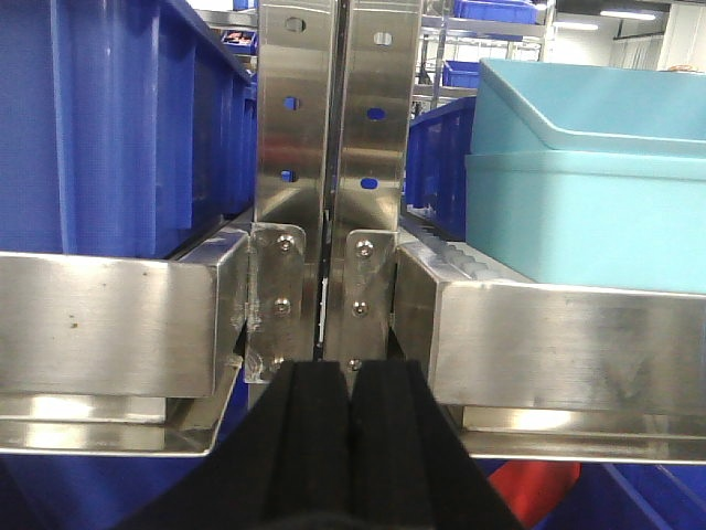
distance from camera to the blue bin seen at (110,120)? Answer "not visible" if you can't see it.
Answer:
29.6 cm
How far is pixel (441,342) from where the picture was taken?
Answer:
28.8 cm
Camera-to-pixel (500,326) range?
Answer:
29.1 cm
How much is the distance from pixel (100,347) to the turquoise bin seen at (585,176)? Answer "not visible" if you can't see it.
Answer:
31.5 cm
